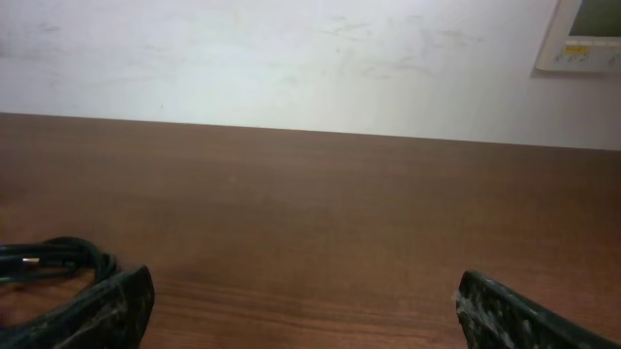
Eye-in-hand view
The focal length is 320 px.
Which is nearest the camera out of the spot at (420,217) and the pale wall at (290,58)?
spot at (420,217)
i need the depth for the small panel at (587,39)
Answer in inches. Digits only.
19.4
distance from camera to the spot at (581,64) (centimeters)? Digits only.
51.2
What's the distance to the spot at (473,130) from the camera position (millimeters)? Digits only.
596
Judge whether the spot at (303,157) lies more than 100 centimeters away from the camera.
nope
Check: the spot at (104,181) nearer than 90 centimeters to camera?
yep
